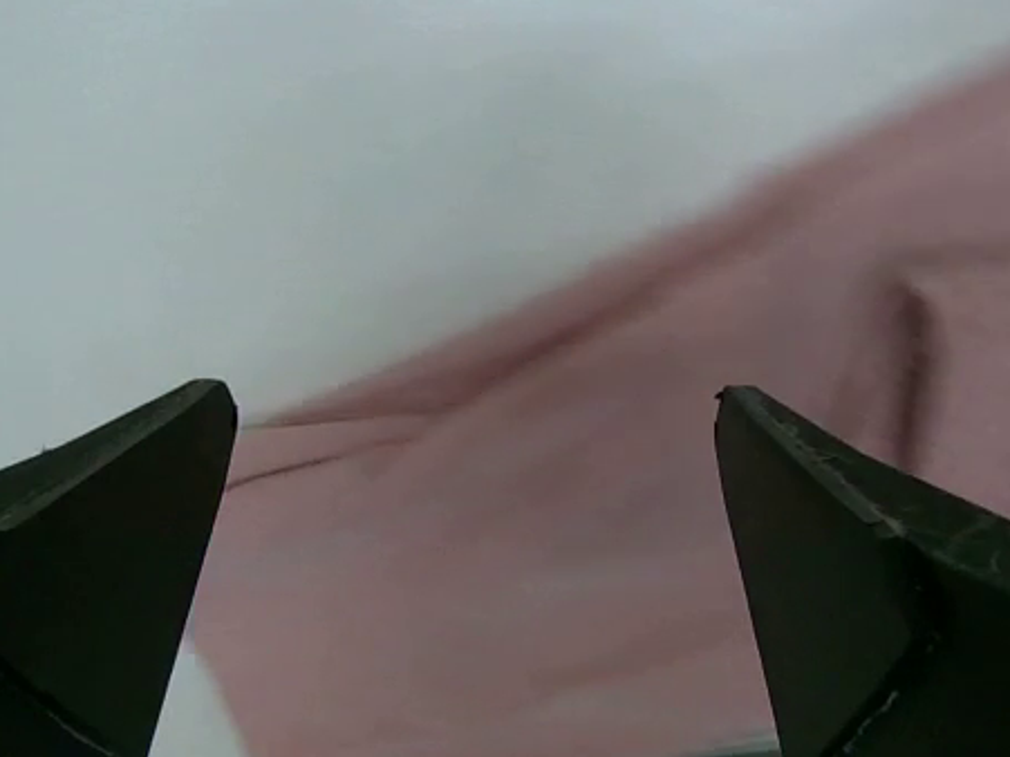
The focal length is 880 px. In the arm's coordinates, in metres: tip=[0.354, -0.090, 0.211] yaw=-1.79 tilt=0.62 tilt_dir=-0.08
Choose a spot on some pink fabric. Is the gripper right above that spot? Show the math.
Pink fabric: at (469, 599)
Where the gripper would land: (541, 210)
Gap right in the image ~ -0.030 m
Gap up in the image ~ -0.178 m
Image right, in the arm's axes = (cos(yaw), sin(yaw)) = (cos(-1.79), sin(-1.79)) = (-0.217, -0.976)
Image up, in the arm's axes = (-sin(yaw), cos(yaw)) = (0.976, -0.217)
Move = gap right * image right + gap up * image up = -0.030 * (-0.217, -0.976) + (-0.178) * (0.976, -0.217) = (-0.167, 0.068) m
Target = tip + move = (0.354, -0.090) + (-0.167, 0.068) = (0.187, -0.022) m
Length of the move = sqrt((-0.167)**2 + 0.068**2) = 0.180 m
Lined up (within 0.02 m)? 0.180 >= 0.02, so no
